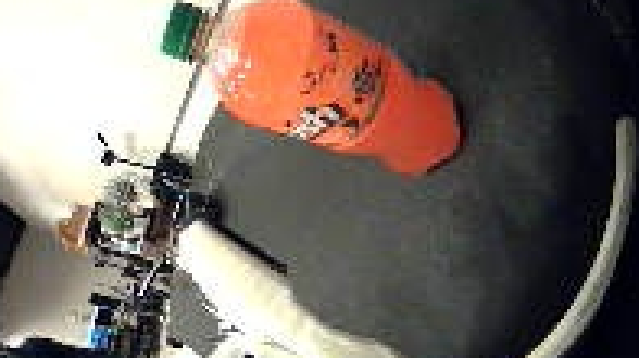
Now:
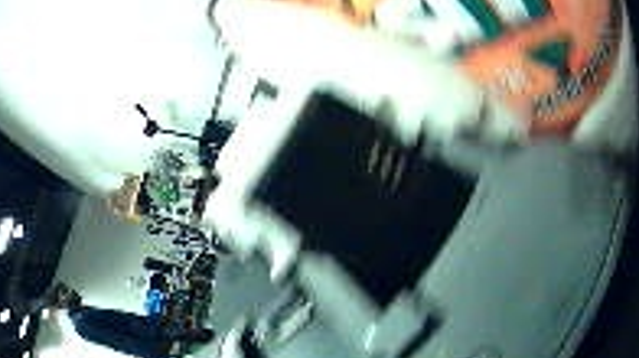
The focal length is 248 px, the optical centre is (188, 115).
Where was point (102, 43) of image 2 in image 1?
[72, 73]
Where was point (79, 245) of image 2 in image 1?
[22, 276]
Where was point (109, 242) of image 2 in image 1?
[53, 274]
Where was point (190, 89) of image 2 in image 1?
[149, 122]
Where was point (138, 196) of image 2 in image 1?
[88, 225]
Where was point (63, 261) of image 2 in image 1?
[5, 292]
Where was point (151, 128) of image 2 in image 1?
[109, 157]
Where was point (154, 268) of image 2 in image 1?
[100, 304]
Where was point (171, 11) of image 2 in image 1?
[140, 52]
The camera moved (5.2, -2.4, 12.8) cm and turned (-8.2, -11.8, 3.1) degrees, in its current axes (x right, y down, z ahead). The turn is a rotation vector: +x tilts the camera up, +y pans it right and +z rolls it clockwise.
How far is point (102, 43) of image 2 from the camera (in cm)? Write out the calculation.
In image 1: (72, 73)
Lens distortion: too large to triangulate
Depth by eye ≈ 113.3 cm
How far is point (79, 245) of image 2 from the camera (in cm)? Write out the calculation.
In image 1: (22, 276)
Lens distortion: too large to triangulate
Depth by eye ≈ 566.3 cm
